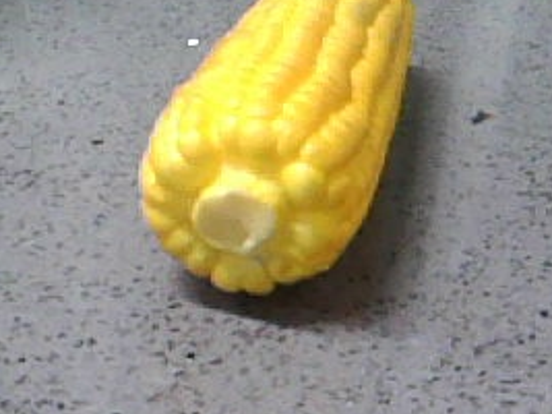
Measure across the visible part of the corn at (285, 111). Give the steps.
Actual span ≈ 4.8 cm
Opposite edges: (203, 60), (384, 172)
Span in pixels = sqrt((384 - 203)^2 + (172 - 60)^2) = 213 px
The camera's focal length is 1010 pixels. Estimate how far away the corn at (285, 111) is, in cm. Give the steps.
Distance from the camera = focal length * actual span / span in pixels = 1010 * 4.8 / 213 = 22.8 cm
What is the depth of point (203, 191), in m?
0.206
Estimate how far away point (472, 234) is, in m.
0.265
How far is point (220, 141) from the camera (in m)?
0.203
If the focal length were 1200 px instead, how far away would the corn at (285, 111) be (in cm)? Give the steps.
Distance from the camera = focal length * actual span / span in pixels = 1200 * 4.8 / 213 = 27.0 cm
